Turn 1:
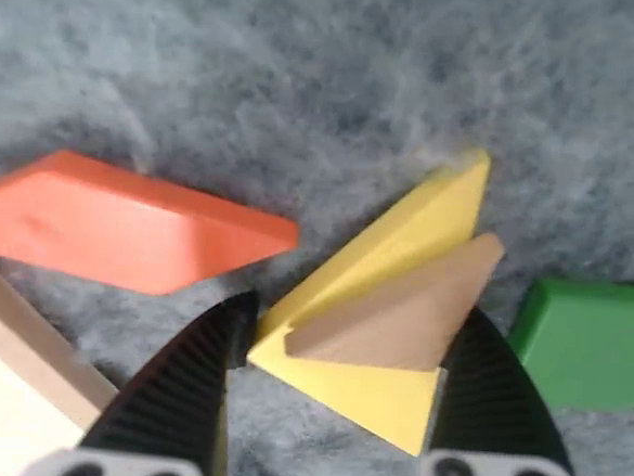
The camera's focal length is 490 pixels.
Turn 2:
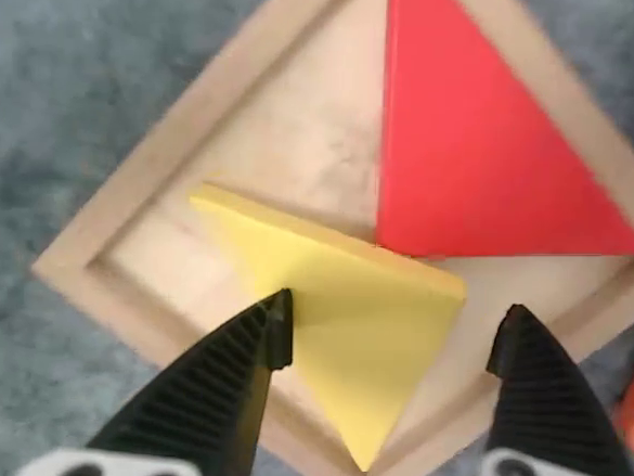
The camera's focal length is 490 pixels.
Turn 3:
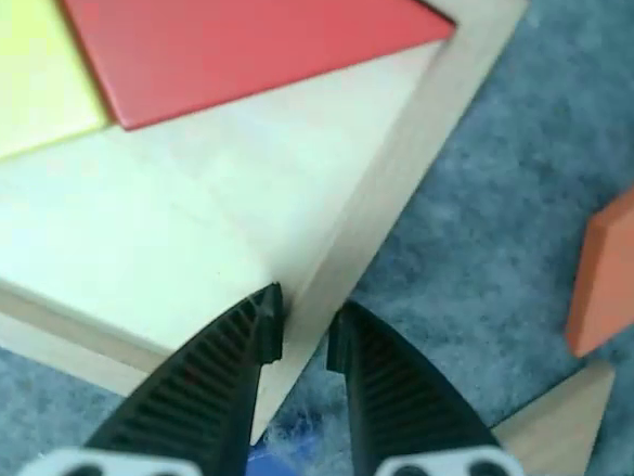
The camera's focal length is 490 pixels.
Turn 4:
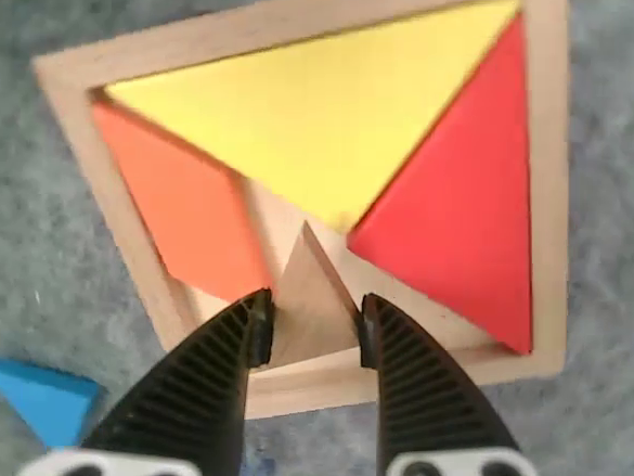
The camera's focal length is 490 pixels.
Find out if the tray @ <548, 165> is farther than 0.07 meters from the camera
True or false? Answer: True.
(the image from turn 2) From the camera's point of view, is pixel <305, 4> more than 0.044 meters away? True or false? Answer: True.
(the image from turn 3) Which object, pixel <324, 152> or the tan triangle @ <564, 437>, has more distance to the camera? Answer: The tan triangle @ <564, 437>.
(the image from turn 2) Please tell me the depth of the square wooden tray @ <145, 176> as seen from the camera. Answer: 0.119 meters.
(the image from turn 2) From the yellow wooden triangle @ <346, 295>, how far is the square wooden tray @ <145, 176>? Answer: 0.057 meters.
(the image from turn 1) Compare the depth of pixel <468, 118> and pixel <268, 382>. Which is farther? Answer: Pixel <268, 382>.
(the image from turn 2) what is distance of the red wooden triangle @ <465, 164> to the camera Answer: 0.118 meters.
